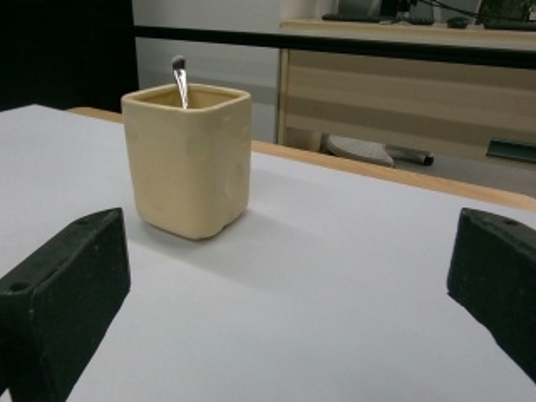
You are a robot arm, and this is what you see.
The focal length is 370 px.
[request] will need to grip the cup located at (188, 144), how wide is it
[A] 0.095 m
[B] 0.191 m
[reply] [A] 0.095 m
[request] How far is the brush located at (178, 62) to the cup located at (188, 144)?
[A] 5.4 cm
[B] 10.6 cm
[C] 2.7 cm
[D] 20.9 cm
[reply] [B] 10.6 cm
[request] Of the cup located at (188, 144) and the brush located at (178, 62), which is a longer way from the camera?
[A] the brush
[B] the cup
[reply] [A] the brush
